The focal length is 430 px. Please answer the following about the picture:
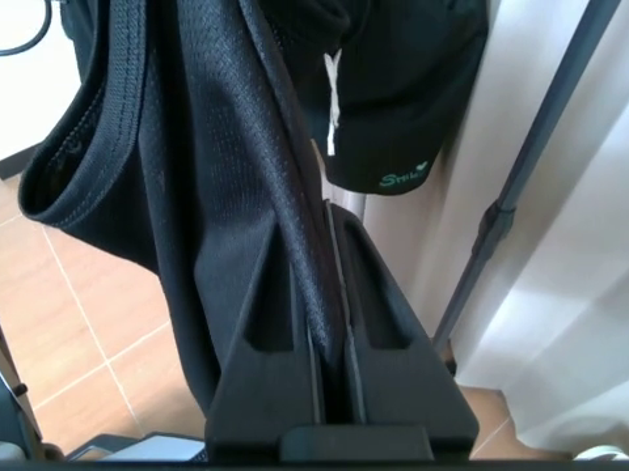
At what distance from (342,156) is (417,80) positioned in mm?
177

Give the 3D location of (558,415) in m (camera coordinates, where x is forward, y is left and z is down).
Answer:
(0.894, -0.497, 0.368)

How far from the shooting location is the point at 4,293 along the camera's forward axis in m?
1.30

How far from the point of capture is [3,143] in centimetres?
158.2

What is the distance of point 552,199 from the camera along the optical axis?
651mm

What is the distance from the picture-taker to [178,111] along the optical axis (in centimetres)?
13.7

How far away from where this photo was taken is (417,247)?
104.5cm

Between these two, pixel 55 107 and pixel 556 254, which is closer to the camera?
pixel 556 254

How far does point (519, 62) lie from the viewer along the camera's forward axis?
1.967 ft

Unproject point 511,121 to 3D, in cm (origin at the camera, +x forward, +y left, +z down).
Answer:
(66.2, -29.7, -17.3)

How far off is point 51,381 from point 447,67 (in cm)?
124.8

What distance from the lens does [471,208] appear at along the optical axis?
32.34 inches

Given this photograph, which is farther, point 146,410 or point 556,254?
point 146,410

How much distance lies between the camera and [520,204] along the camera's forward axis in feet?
2.38

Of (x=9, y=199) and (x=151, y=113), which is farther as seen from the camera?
(x=9, y=199)

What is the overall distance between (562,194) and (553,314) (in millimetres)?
306

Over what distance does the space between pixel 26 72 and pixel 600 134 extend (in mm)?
1763

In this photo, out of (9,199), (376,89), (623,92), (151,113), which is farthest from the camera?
(9,199)

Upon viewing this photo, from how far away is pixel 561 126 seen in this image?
601 mm

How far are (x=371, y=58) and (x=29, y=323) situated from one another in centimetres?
125.9

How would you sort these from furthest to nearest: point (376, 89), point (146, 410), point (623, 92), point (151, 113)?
point (146, 410) > point (376, 89) > point (623, 92) > point (151, 113)

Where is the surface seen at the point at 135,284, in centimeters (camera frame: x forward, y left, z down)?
(133.1, 57.8, 16.0)

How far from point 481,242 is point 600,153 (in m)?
0.18
